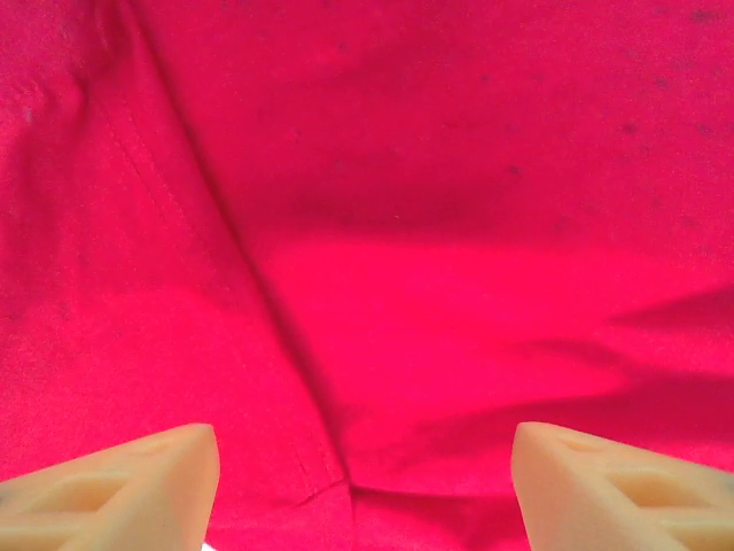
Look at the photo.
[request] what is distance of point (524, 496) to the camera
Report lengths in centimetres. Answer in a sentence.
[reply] From the viewpoint of this photo, point (524, 496) is 8.8 centimetres away.
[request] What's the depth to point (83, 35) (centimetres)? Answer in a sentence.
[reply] Relative to the camera, point (83, 35) sits at a depth of 12.0 centimetres.
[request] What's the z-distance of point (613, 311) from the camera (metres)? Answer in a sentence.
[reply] The z-distance from the camera to point (613, 311) is 0.140 metres.
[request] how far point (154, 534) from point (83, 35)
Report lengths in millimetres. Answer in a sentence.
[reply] The actual distance between point (154, 534) and point (83, 35) is close to 125 millimetres.
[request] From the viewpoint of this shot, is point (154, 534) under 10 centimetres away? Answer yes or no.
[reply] Yes.
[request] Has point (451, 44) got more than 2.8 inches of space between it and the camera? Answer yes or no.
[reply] Yes.
